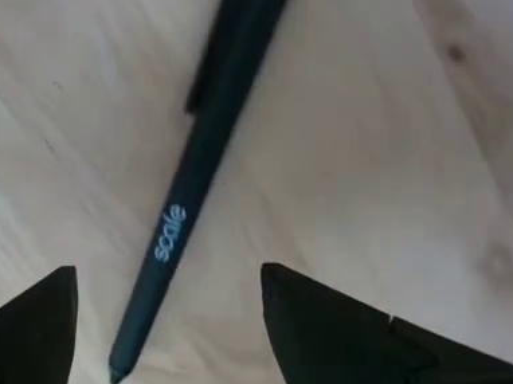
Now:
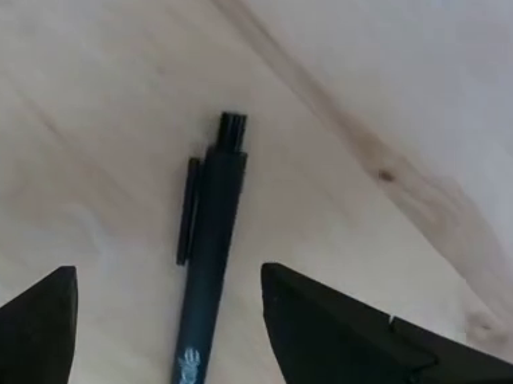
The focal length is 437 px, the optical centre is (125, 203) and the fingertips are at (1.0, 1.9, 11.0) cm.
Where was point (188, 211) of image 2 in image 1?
[209, 52]
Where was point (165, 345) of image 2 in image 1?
[153, 202]
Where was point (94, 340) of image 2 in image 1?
[83, 179]
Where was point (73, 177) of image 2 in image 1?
out of view
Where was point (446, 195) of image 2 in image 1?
out of view
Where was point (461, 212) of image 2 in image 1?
out of view
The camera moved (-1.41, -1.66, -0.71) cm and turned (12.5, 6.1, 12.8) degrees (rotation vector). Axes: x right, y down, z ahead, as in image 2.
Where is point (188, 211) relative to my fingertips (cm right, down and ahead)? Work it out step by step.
Match in image 1: (209, 52)
Lens distortion: small
Corrected for the turn = (209, 52) rotated by (-12.5, -6.1, -12.8) degrees = (136, 144)
Disparity in y = 144 - 211 = -67 px
Pixels from centre = 144 - 203 = -59 px
Depth = (focal length × move down - pixels from centre × move ahead) / disparity = (437 × (-1.66) - (-59) × (-0.71)) / (-67) = (-725.42 - 41.89) / (-67) = -767.31 / (-67) = 11.5 cm
Right of the camera = (x - centre x) × depth / focal length = (188 - 125) × 11.5 / 437 = 1.7 cm
Down from the camera = (y - centre y) × depth / focal length = (211 - 203) × 11.5 / 437 = 0.2 cm
Offset = (right, down, depth) - fingertips = (1.7, 0.2, 11.5) - (1.0, 1.9, 11.0) = (0.7, -1.7, 0.5) cm
Is that point where the fingertips would close? maybe
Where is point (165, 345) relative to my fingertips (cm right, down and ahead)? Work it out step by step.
Match in image 1: (153, 202)
Lens distortion: small
Corrected for the turn = (153, 202) rotated by (-12.5, -6.1, -12.8) degrees = (117, 297)
Disparity in x = 117 - 165 = -48 px
Pixels from centre = 117 - 125 = -8 px
Depth = (focal length × move right - pixels from centre × move ahead) / disparity = (437 × (-1.41) - (-8) × (-0.71)) / (-48) = (-616.17 - 5.68) / (-48) = -621.85 / (-48) = 13.0 cm
Right of the camera = (x - centre x) × depth / focal length = (165 - 125) × 13.0 / 437 = 1.2 cm
Down from the camera = (y - centre y) × depth / focal length = (345 - 203) × 13.0 / 437 = 4.2 cm
Offset = (right, down, depth) - fingertips = (1.2, 4.2, 13.0) - (1.0, 1.9, 11.0) = (0.2, 2.3, 2.0) cm
Is that point where the fingertips would close? no
